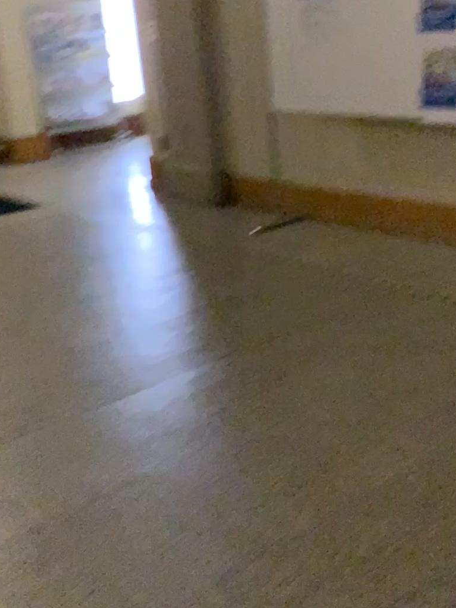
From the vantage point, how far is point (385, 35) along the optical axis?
4830 millimetres

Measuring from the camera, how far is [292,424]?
3225mm

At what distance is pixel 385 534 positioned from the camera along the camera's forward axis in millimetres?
2539

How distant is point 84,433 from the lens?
131 inches

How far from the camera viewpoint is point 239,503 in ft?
9.05

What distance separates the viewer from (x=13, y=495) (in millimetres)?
2938

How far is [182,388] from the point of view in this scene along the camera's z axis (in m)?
3.61
